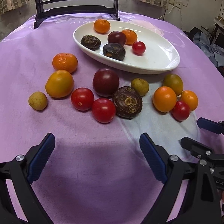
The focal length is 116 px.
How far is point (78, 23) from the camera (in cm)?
32.9
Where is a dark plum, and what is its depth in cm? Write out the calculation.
Pixel: (105, 82)
Opposite edges: (92, 81), (119, 83)
Apparent size = √((119 − 92)² + (83 − 81)²) = 27 px
Physical size ≈ 3.7 cm
Distance from the camera = focal length × physical size ÷ apparent size = 116 × 3.7 ÷ 27 = 15.9 cm
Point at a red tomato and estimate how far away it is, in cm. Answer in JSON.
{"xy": [138, 48], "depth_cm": 21.1}
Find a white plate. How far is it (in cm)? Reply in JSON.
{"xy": [160, 62], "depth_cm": 21.8}
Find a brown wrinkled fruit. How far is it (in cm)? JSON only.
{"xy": [127, 102], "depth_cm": 14.1}
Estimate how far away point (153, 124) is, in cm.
14.4
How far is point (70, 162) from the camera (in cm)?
11.5
